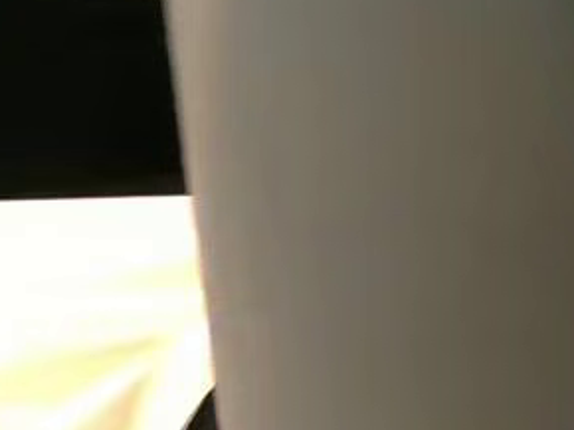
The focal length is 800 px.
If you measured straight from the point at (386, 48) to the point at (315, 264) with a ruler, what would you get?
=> 0.015m
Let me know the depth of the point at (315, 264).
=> 0.054m
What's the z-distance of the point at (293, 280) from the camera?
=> 0.055m
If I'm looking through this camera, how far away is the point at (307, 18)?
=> 0.049m
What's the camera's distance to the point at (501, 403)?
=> 0.050m
